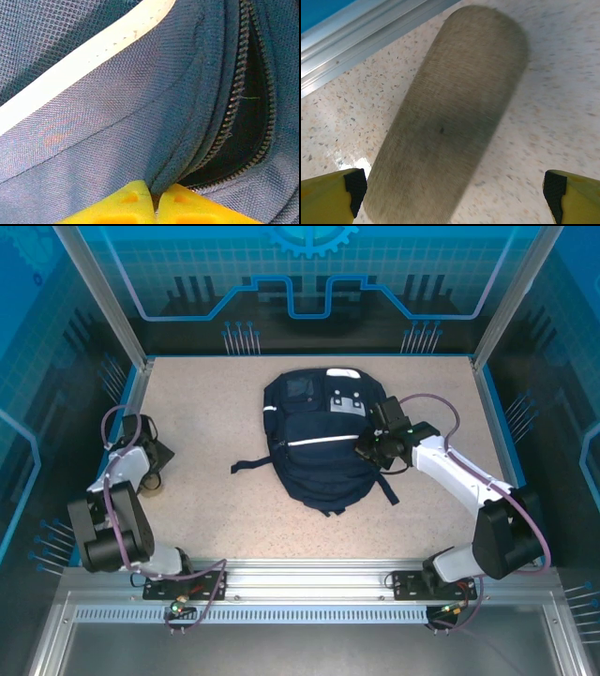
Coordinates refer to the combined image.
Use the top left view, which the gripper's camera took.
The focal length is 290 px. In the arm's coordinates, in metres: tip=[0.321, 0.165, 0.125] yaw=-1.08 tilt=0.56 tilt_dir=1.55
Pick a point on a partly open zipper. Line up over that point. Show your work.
Partly open zipper: pixel (248, 126)
Where the gripper would land: (178, 176)
Gap right in the picture ≈ 0.021 m
Gap up in the picture ≈ 0.020 m
Picture right, in the arm's axes = (cos(yaw), sin(yaw)) = (cos(-1.08), sin(-1.08)) = (0.471, -0.882)
Picture up, in the arm's axes = (-sin(yaw), cos(yaw)) = (0.882, 0.471)
Move = gap right × picture right + gap up × picture up = 0.021 × (0.471, -0.882) + 0.020 × (0.882, 0.471) = (0.028, -0.009) m
New position = tip + move = (0.321, 0.165) + (0.028, -0.009) = (0.349, 0.156) m
Distance to move = √(0.028² + (-0.009)²) = 0.029 m
Lined up before the move (within 0.02 m)? 0.029 ≥ 0.02, so no
